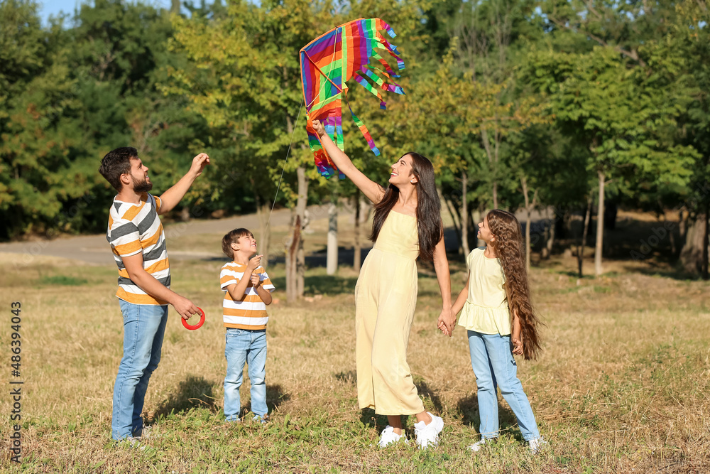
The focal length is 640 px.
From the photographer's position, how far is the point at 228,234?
5.10 meters

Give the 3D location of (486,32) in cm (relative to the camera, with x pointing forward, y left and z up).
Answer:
(2281, -468, 727)

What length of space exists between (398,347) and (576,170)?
713 inches

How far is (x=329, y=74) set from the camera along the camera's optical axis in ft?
16.3

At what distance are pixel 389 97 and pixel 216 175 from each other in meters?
7.45

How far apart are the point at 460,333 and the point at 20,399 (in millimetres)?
5532

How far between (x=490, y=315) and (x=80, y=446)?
2973 mm

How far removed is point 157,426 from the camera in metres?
4.86

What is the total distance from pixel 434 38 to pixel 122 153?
33065mm

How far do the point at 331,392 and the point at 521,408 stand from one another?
1916mm

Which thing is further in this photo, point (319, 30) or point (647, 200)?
point (647, 200)

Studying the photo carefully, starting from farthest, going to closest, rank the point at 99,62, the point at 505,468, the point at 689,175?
the point at 99,62 > the point at 689,175 > the point at 505,468

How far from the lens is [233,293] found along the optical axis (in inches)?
191

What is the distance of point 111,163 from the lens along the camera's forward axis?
4289 millimetres

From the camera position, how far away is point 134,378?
436cm

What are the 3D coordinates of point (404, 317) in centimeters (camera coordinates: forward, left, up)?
(446, -34, -56)

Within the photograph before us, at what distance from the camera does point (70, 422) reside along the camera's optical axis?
4.92m

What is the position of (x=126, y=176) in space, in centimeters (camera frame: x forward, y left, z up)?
(430, 153, 40)

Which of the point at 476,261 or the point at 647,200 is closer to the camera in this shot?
the point at 476,261

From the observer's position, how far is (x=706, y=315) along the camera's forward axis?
9.92 m

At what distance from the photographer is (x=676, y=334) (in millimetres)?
7941

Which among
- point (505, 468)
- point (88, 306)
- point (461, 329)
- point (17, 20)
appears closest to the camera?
point (505, 468)

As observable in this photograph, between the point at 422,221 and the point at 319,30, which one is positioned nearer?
the point at 422,221
